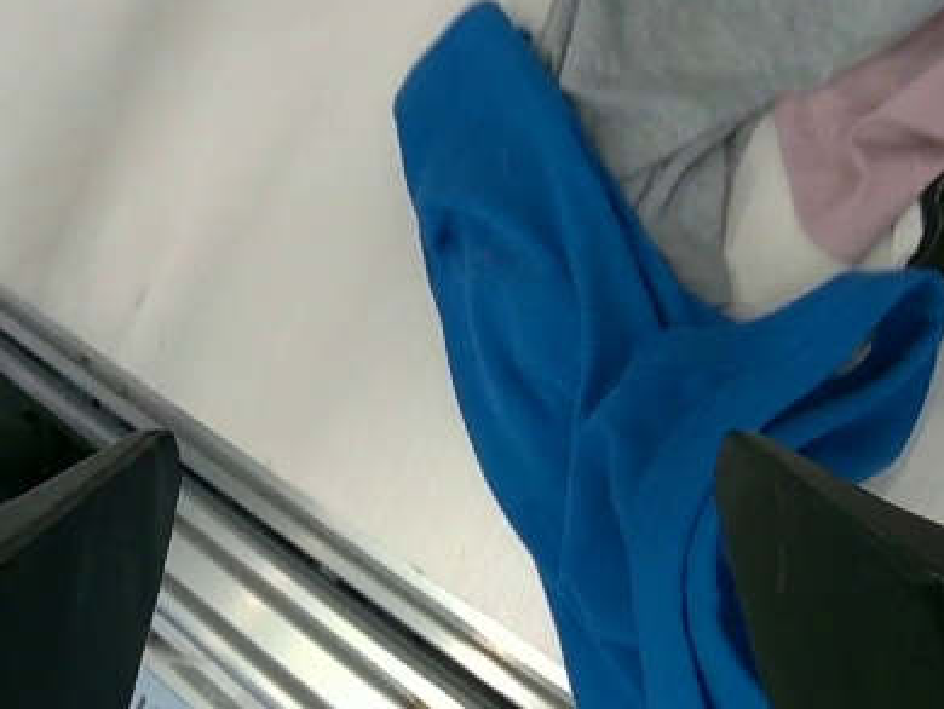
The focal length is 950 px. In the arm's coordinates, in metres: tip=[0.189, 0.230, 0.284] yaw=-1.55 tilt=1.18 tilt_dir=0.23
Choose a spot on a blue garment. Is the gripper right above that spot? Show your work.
Blue garment: pixel (567, 298)
Spot straight below the gripper: (764, 532)
Offset right in the picture ≈ -0.057 m
Offset up in the picture ≈ 0.091 m
Picture right, in the arm's axes = (cos(yaw), sin(yaw)) = (cos(-1.55), sin(-1.55)) = (0.021, -1.000)
Picture up, in the arm's axes = (-sin(yaw), cos(yaw)) = (1.000, 0.021)
Move = offset right × picture right + offset up × picture up = -0.057 × (0.021, -1.000) + 0.091 × (1.000, 0.021) = (0.090, 0.059) m
Target = tip + move = (0.189, 0.230) + (0.090, 0.059) = (0.279, 0.289) m
Length of the move = √(0.090² + 0.059²) = 0.108 m
Lined up (within 0.02 m)? 0.108 ≥ 0.02, so no
